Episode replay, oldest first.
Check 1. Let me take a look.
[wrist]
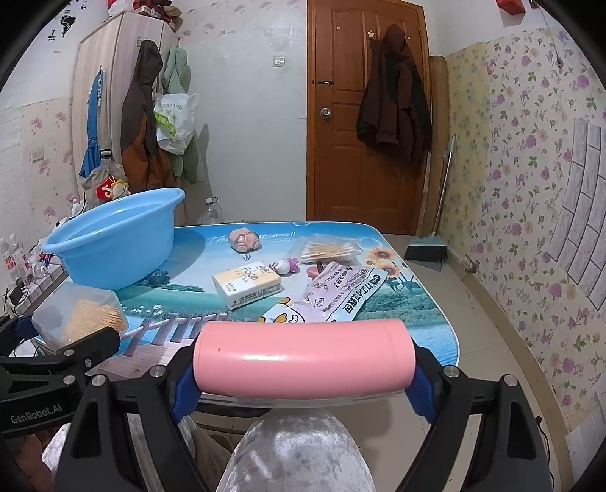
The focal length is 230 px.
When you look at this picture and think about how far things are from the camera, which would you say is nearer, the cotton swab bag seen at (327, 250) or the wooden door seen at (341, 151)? cotton swab bag
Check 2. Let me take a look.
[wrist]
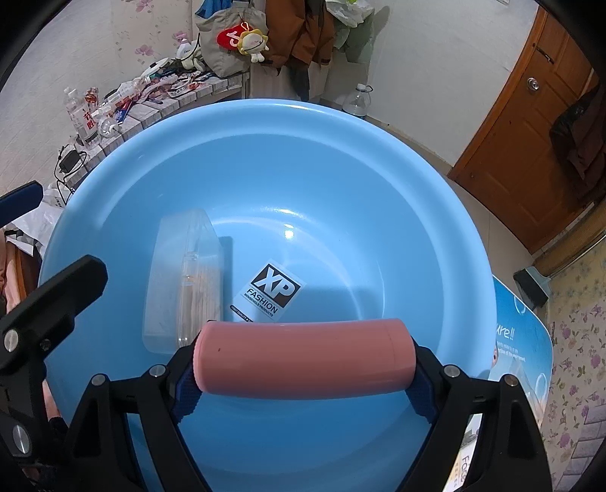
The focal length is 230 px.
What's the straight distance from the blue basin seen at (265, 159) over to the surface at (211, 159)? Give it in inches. 1.6
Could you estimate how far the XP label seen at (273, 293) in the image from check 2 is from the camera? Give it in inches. 6.3
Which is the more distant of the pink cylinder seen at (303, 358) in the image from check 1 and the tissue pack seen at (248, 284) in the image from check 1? tissue pack
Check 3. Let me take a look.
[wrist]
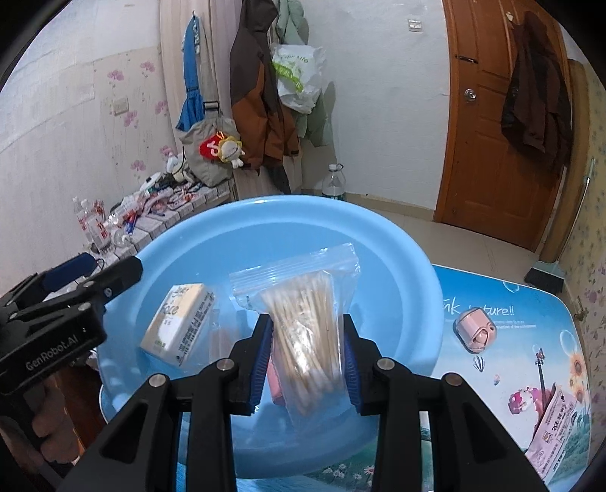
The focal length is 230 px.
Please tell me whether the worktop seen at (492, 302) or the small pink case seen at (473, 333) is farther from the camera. worktop
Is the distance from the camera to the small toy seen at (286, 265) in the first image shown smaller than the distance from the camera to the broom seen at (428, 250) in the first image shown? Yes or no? Yes.
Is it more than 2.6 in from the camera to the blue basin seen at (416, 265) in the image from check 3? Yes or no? Yes.
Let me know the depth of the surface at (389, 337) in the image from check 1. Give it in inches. 3.1
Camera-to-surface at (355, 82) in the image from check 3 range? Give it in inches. 40.0
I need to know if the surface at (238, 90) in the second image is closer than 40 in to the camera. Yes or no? Yes.
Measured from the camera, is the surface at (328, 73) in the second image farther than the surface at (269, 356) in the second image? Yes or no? Yes.
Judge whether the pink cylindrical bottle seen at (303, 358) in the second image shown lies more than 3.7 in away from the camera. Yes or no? No.
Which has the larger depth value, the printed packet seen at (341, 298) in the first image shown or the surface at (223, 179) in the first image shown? surface at (223, 179) in the first image shown
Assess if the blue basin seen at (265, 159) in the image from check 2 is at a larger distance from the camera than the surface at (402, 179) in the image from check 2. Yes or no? Yes.
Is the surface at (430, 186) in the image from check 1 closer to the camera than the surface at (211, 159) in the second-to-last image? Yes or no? No.
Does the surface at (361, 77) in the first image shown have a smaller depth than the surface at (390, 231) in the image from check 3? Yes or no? No.
